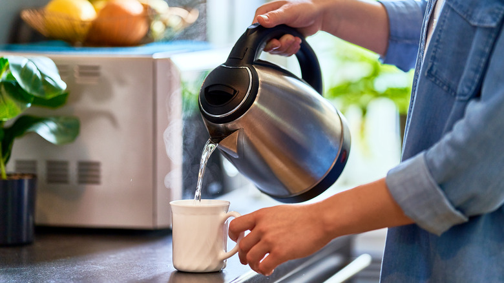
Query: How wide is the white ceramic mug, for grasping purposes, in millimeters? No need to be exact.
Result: 89
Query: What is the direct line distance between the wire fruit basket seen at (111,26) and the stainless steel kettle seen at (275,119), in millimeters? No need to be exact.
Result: 531
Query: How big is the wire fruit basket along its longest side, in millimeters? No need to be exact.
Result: 314
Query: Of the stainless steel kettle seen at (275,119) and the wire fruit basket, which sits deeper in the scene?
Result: wire fruit basket
